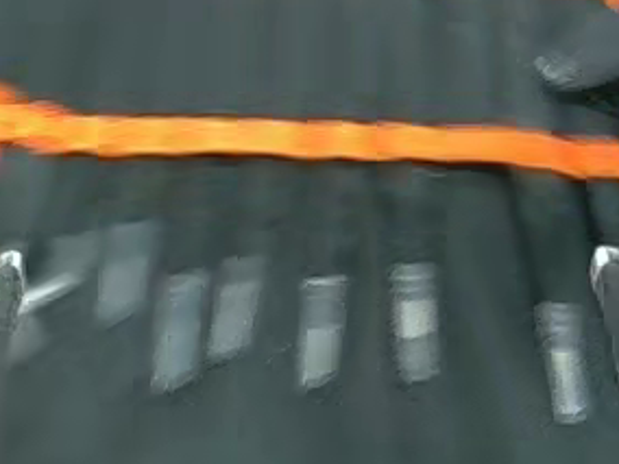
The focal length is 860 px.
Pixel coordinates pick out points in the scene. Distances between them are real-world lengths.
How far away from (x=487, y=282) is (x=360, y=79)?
67mm

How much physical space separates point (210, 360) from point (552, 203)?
0.096 m

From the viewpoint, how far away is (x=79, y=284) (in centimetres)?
20.5

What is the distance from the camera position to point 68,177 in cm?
21.8

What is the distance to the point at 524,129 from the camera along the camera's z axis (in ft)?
0.768

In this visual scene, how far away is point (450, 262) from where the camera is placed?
215mm

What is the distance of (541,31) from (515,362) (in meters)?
0.103

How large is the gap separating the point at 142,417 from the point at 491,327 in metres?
0.083

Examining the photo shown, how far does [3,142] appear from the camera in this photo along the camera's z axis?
8.74 inches

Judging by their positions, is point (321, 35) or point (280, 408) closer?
point (280, 408)

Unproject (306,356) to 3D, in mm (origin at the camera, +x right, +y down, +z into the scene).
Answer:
(-1, 29, 200)

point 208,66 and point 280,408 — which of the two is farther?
point 208,66

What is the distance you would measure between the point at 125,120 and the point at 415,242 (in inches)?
3.28

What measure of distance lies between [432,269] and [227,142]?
0.062 metres

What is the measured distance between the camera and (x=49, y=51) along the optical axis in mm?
240

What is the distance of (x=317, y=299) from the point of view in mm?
208

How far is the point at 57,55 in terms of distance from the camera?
0.239m

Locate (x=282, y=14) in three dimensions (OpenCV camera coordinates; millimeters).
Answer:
(-9, -64, 251)

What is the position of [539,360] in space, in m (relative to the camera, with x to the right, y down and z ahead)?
(0.052, 0.029, 0.203)

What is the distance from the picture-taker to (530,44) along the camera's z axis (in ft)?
0.818
